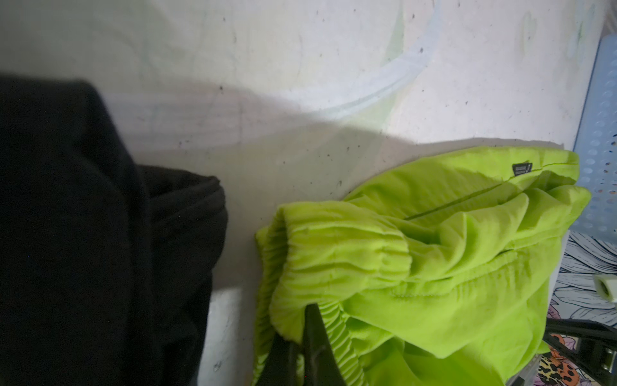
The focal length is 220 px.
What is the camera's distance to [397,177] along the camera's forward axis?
0.469ft

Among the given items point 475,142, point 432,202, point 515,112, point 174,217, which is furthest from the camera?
point 515,112

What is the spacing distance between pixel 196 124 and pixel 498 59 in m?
0.259

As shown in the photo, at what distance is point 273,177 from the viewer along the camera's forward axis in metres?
0.101

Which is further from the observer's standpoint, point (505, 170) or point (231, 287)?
point (505, 170)

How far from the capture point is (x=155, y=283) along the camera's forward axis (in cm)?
6.1

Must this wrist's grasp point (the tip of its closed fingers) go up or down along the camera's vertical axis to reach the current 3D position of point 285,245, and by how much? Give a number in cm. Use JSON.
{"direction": "up", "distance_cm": 2.8}

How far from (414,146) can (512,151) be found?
153 millimetres

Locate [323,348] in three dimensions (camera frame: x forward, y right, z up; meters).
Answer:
(0.067, 0.007, -0.047)

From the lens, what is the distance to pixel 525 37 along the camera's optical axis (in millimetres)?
216

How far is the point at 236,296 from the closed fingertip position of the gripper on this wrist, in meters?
0.031

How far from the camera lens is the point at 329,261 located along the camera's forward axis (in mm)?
84

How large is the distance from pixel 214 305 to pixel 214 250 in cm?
3.8

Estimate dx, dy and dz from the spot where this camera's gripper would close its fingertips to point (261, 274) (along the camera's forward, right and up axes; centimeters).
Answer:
(1.3, -1.9, 1.0)

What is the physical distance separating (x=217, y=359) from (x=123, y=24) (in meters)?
0.130

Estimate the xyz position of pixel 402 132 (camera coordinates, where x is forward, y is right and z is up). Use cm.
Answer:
(14.3, 6.7, 3.3)

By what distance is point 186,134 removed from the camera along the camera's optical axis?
80 millimetres

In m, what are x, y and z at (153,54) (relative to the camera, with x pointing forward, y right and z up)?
(0.072, -0.049, 0.041)

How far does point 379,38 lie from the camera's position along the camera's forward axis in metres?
0.120

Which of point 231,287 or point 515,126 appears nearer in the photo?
point 231,287

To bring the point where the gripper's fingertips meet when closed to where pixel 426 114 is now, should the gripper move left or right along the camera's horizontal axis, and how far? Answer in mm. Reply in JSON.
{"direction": "right", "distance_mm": 90}

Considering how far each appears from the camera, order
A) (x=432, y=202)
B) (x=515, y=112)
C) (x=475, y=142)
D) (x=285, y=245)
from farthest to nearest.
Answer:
(x=515, y=112) → (x=475, y=142) → (x=432, y=202) → (x=285, y=245)

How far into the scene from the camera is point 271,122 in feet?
0.316

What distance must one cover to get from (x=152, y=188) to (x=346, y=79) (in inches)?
3.91

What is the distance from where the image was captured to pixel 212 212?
75mm

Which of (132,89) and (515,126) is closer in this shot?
(132,89)

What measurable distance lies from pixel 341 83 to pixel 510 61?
213 millimetres
